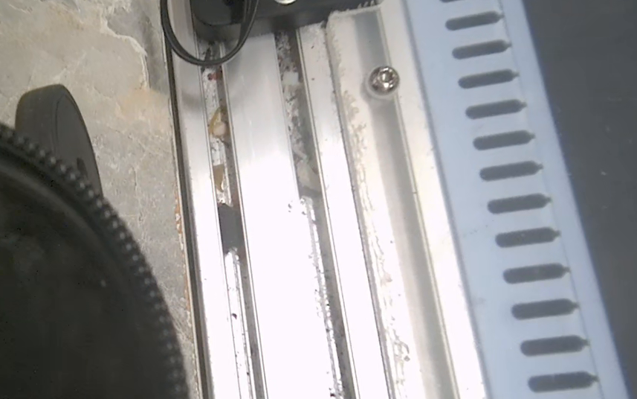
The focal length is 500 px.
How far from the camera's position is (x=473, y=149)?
19.6 cm

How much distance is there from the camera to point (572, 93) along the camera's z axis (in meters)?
0.207

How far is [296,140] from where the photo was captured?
191 millimetres

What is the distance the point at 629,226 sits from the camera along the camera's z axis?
0.196 meters

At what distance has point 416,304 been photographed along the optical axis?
0.180 metres

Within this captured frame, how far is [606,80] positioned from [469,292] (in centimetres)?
8.4

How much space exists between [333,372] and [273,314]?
1.01 inches

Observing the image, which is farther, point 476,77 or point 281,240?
point 476,77

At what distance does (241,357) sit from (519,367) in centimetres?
8.6

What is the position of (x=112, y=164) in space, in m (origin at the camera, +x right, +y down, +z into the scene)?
(-0.079, -0.013, 0.180)

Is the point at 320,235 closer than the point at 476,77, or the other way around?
the point at 320,235

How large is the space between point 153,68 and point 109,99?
0.021 metres

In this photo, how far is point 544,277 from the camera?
0.616ft

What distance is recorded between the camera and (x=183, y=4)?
0.199 metres

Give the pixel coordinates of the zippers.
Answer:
(133, 254)

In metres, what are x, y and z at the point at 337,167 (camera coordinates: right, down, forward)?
(0.004, -0.010, 0.189)

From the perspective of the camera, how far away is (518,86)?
0.205 m

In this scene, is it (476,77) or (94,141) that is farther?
(476,77)
